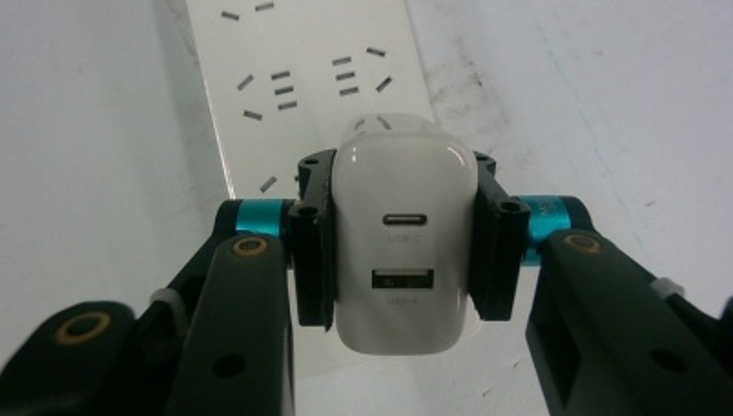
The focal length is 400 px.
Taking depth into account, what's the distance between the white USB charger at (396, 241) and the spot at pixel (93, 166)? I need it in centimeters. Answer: 16.1 cm
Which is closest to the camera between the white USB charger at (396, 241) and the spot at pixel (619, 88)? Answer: the white USB charger at (396, 241)
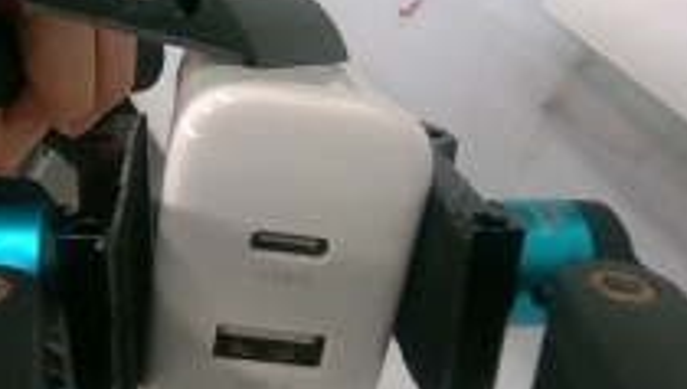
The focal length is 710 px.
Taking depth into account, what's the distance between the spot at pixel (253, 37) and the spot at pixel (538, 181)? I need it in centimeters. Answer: 15.6 cm
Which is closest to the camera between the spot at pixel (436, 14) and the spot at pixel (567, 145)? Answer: the spot at pixel (567, 145)
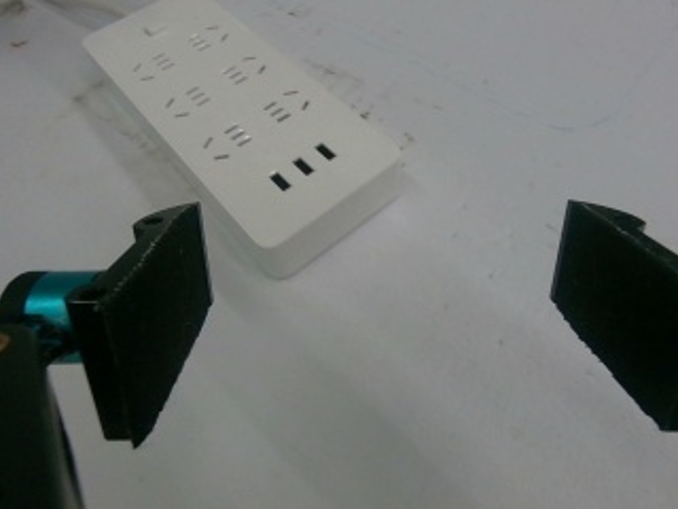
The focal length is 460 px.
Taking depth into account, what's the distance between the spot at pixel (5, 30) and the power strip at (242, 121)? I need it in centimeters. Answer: 26.0 cm
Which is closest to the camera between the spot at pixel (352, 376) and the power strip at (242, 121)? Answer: the spot at pixel (352, 376)
